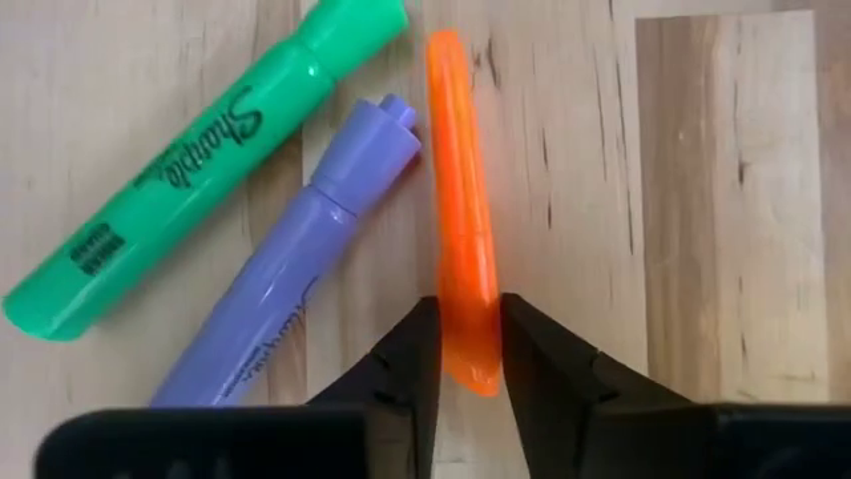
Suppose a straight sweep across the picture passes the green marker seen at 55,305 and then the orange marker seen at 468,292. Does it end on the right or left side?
Right
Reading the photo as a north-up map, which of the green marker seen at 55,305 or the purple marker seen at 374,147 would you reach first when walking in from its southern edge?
The green marker
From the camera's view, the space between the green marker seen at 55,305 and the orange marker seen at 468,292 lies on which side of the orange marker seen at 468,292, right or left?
Left
